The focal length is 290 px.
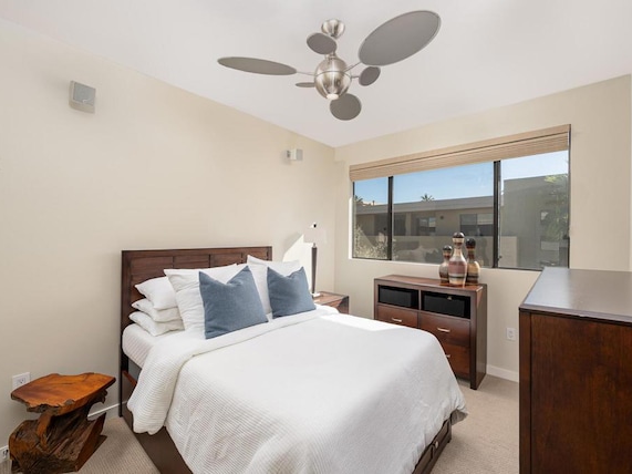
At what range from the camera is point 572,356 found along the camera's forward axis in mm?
573

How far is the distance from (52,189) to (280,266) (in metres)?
1.71

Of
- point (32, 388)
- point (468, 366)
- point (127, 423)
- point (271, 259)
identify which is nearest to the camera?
point (32, 388)

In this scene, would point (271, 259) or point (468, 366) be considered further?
point (271, 259)

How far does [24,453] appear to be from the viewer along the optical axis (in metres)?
1.64

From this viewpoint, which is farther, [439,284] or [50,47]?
[439,284]

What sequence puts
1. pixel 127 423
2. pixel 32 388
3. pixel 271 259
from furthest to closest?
pixel 271 259
pixel 127 423
pixel 32 388

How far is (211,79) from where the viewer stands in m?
2.47

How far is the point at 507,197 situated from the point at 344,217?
1.99 meters

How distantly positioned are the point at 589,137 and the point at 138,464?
13.5ft

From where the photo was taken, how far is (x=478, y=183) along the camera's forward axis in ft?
10.3

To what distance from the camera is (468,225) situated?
318 centimetres

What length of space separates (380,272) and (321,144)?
1931 millimetres

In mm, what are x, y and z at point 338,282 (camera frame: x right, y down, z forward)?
(326, 667, 4262)

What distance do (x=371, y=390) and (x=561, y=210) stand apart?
2.60 meters

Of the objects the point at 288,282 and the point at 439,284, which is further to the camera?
the point at 439,284

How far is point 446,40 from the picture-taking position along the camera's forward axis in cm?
190

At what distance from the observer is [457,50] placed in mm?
1995

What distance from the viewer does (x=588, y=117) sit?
8.00 ft

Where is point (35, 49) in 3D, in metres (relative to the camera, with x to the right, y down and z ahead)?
(-1.82, -1.22, 1.96)

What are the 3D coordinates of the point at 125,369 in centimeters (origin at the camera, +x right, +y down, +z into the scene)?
(-145, 101, 228)

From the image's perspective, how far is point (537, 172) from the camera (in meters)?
2.78

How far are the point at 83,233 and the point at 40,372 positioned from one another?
95 cm
